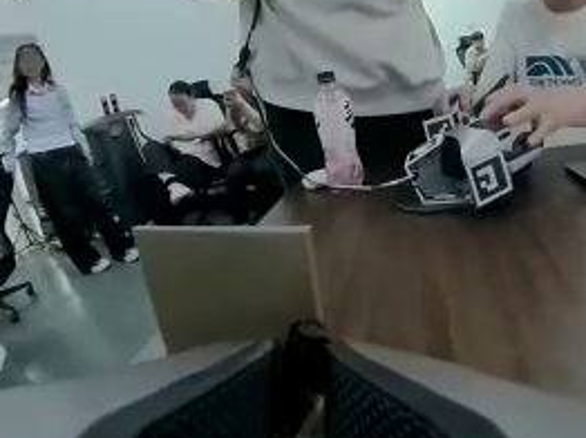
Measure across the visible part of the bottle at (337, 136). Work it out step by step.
Physical size ≈ 20.2 cm
Opposite edges: (326, 71), (346, 186)
Size in the image = √((346 − 326)² + (186 − 71)²) = 117 px
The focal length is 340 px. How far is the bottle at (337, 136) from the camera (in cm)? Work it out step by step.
Distance from the camera = focal length × physical size / size in the image = 340 × 20.2 / 117 = 58.7 cm
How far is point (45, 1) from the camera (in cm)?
272.2
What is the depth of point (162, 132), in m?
2.853
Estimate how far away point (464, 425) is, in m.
0.059
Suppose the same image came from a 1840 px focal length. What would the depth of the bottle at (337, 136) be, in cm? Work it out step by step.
Distance from the camera = focal length × physical size / size in the image = 1840 × 20.2 / 117 = 317.7 cm
